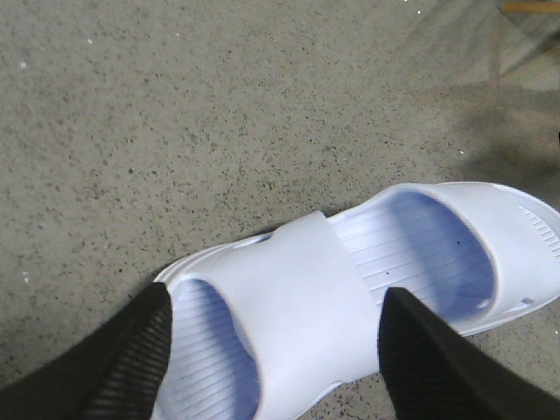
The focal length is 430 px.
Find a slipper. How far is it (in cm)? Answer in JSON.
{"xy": [276, 310], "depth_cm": 20.9}
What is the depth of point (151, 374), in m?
0.098
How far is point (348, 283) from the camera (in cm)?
22.9
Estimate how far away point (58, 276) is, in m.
0.220
